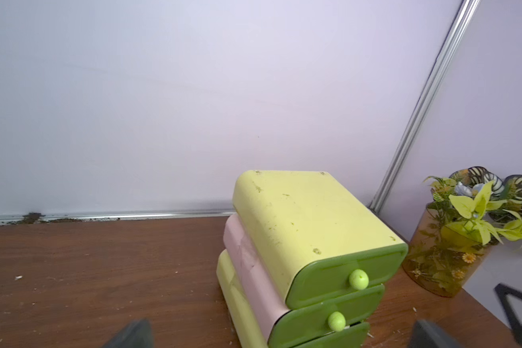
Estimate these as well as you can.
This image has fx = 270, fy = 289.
Please report the distance between the fingertips and the small round knob at 358,280.

approximately 268 millimeters

